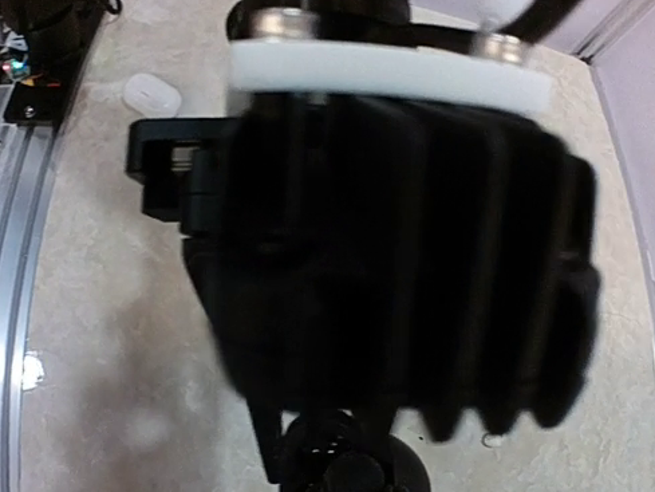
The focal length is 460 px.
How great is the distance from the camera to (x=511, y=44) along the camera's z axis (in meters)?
0.048

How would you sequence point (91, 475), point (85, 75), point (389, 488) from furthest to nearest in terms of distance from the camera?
point (85, 75), point (91, 475), point (389, 488)

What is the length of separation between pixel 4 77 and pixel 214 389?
0.378m

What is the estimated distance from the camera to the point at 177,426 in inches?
13.26

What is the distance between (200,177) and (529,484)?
44.3 cm

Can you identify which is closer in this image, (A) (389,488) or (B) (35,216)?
(A) (389,488)

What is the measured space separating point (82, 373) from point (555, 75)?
0.707m

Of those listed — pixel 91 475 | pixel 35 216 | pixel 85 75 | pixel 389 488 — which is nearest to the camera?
pixel 389 488

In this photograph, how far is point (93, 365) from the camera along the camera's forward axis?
337 millimetres

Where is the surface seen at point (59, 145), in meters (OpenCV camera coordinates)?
(-0.265, -0.101, 0.393)

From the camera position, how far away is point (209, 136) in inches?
3.98

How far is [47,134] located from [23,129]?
0.031 meters

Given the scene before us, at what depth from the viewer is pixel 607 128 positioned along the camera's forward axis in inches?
23.30

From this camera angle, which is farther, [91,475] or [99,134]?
[99,134]

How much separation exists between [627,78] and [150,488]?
82.4 cm

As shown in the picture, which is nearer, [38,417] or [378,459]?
[378,459]

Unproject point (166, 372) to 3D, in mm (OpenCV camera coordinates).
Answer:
(-133, 102, 350)

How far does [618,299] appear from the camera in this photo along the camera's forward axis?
485 mm

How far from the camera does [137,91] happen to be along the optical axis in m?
0.416

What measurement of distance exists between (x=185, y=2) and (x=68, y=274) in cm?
34.9

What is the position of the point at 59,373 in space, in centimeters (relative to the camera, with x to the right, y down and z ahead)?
(-22.5, 10.3, 32.7)

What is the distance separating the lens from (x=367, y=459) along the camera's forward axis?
92 mm

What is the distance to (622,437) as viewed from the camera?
42.2cm
